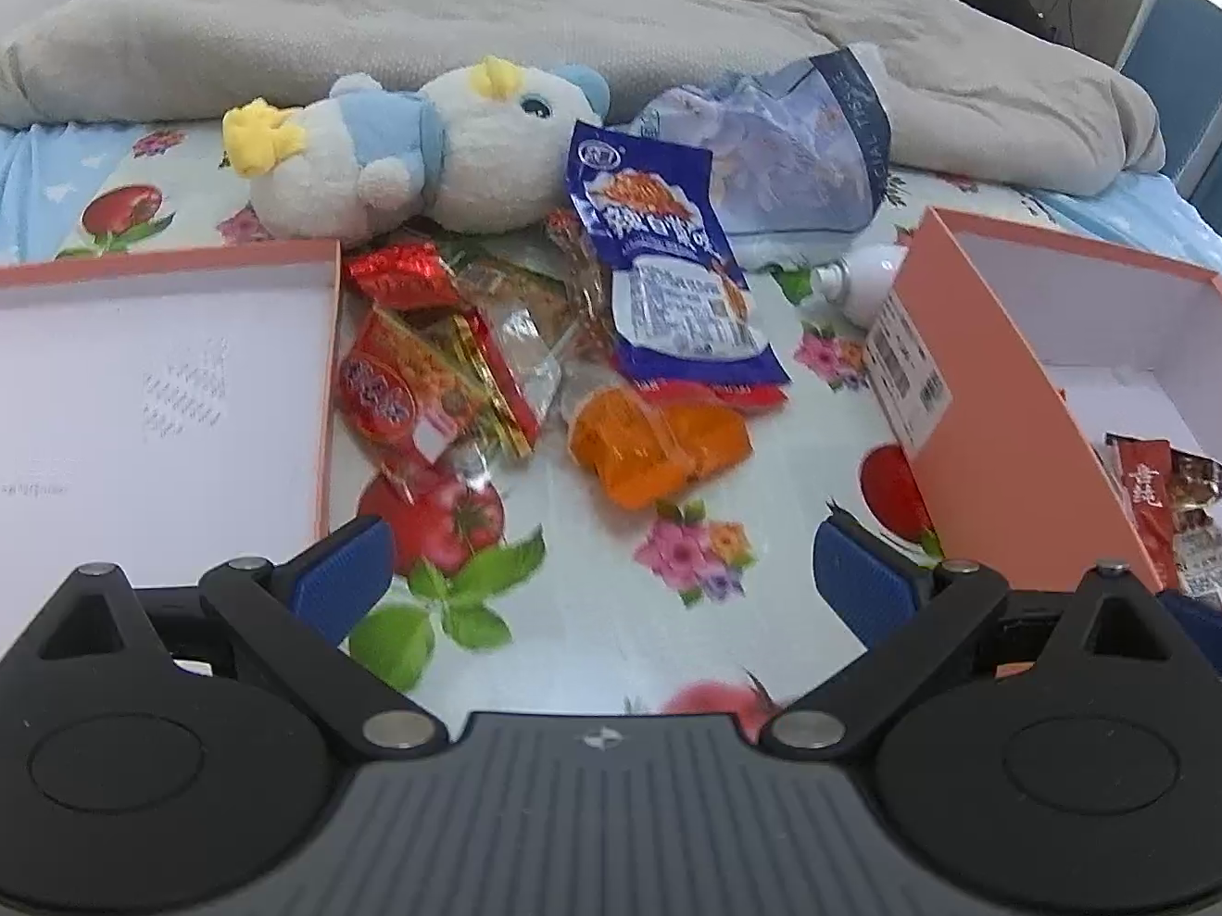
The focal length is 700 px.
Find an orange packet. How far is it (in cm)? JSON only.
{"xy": [654, 444], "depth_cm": 33.2}
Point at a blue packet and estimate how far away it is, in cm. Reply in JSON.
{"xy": [673, 263], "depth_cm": 40.3}
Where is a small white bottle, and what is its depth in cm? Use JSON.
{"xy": [862, 282], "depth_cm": 42.2}
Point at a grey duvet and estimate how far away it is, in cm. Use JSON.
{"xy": [469, 13], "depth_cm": 57.7}
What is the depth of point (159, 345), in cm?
34.4
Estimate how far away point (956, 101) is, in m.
0.672
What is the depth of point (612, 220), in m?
0.403
